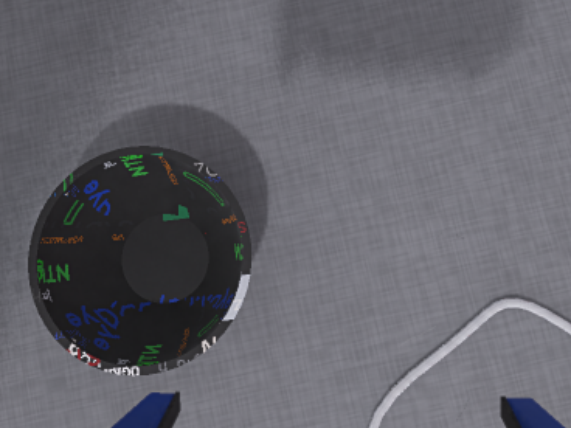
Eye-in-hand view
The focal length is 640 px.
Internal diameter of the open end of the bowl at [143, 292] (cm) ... 9.0
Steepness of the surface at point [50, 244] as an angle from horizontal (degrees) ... 72
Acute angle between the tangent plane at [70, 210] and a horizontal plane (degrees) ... 67
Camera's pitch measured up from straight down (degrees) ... 7
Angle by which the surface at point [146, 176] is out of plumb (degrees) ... 30
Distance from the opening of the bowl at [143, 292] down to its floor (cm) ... 4.0
